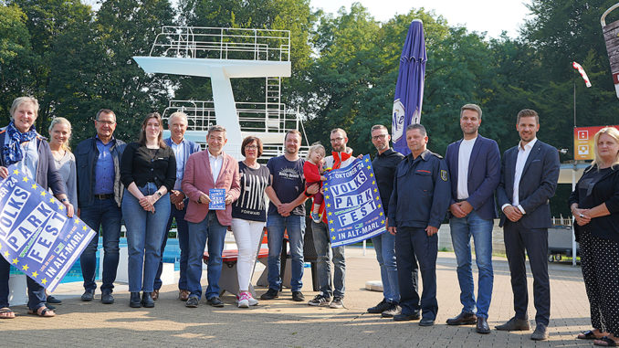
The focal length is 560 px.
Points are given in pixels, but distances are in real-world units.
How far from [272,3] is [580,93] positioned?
1896 centimetres

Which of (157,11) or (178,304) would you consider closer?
(178,304)

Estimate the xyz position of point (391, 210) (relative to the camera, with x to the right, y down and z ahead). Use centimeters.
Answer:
(89, 40, 614)

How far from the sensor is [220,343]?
15.6ft

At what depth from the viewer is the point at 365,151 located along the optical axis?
33469 mm

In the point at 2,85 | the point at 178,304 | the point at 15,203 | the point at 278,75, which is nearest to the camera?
the point at 15,203

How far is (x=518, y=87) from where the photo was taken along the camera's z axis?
32438 mm

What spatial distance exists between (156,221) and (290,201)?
168 cm

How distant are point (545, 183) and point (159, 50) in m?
33.8

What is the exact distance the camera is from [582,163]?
16734 millimetres

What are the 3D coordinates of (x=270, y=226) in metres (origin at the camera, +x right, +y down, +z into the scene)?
(-0.50, 0.68, 7.20)

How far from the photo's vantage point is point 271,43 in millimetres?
33656

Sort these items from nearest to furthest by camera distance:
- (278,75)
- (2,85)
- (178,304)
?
(178,304), (278,75), (2,85)

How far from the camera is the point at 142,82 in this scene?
112 feet

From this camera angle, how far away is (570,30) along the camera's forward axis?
31.6 metres

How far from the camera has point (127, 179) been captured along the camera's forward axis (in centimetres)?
632

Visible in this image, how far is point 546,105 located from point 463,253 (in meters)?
26.1

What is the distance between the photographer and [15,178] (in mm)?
5625

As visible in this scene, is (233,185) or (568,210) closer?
(233,185)

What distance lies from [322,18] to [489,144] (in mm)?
36275

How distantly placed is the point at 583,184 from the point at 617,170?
0.38 m

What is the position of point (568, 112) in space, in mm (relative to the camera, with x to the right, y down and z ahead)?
(13355, -3156, 29000)
